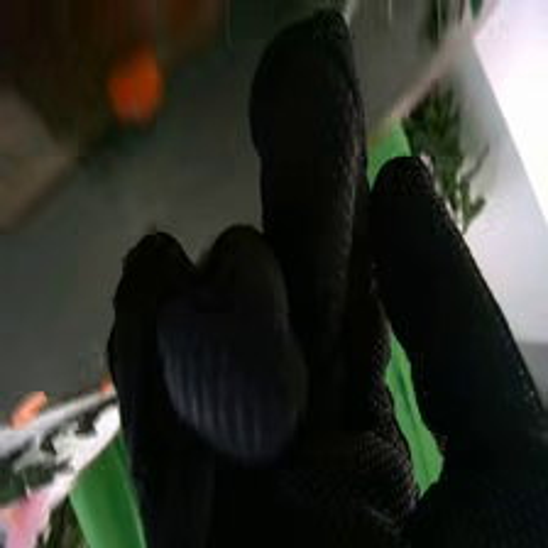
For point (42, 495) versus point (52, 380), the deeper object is point (42, 495).
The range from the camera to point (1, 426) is 5 in.
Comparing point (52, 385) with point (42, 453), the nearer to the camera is point (52, 385).
